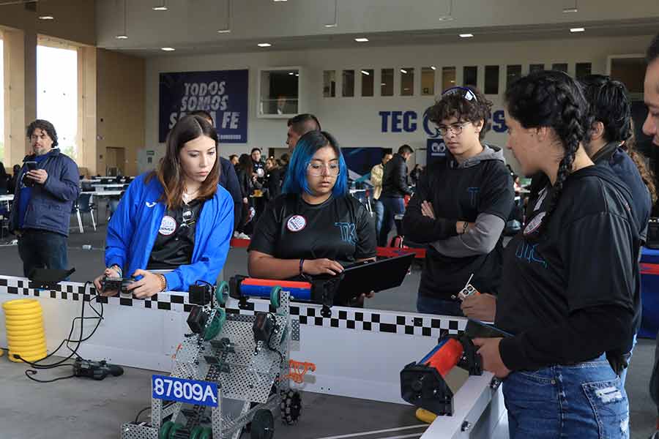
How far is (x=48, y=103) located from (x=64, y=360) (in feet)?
69.1

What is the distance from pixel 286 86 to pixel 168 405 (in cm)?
2149

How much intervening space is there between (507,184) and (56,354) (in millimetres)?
2397

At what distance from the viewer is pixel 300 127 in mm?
3479

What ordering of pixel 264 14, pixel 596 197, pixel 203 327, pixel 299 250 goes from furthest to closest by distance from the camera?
pixel 264 14, pixel 299 250, pixel 203 327, pixel 596 197

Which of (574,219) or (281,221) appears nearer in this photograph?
(574,219)

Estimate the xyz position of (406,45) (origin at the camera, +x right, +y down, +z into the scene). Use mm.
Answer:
(2539, -5716, 21266)

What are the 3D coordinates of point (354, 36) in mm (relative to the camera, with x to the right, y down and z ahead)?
(748, -5431, 19156)

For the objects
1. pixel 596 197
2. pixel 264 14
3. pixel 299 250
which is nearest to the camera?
pixel 596 197

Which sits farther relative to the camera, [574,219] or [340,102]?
[340,102]

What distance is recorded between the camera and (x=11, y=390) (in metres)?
2.80

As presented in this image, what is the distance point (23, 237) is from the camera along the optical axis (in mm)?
4266

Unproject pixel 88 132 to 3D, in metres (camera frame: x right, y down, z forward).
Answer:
(-8.79, -3.19, 23.56)

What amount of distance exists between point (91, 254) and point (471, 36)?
13958 mm

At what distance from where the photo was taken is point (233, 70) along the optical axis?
2366 cm

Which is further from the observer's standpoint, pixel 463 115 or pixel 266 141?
pixel 266 141

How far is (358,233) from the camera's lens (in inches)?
109

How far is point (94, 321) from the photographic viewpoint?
10.8ft

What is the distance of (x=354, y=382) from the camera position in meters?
2.83

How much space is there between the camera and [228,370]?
7.41ft

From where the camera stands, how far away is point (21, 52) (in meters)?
20.1

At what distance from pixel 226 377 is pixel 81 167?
23.0 metres

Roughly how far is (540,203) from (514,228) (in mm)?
8194
